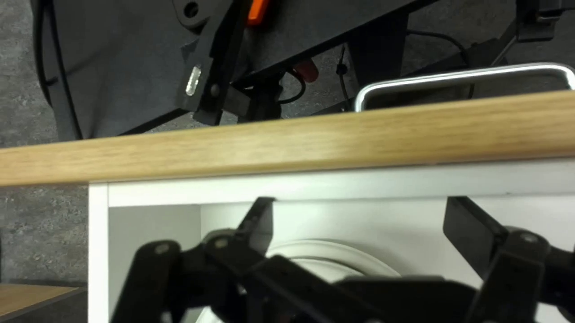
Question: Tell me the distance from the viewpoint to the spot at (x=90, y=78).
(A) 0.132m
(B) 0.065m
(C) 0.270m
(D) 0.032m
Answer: (C)

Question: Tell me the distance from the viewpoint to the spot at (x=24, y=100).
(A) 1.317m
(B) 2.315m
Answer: (A)

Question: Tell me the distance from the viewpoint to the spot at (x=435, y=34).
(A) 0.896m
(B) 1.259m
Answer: (A)

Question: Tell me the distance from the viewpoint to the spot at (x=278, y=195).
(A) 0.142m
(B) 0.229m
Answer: (A)

